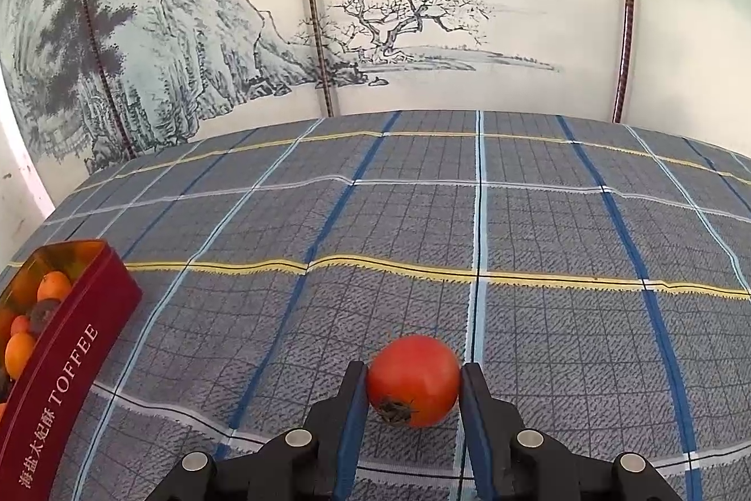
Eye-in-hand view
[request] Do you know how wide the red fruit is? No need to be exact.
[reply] Roughly 1 in
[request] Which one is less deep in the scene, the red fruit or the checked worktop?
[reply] The red fruit
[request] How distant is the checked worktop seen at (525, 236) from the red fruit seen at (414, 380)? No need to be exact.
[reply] Roughly 6 in
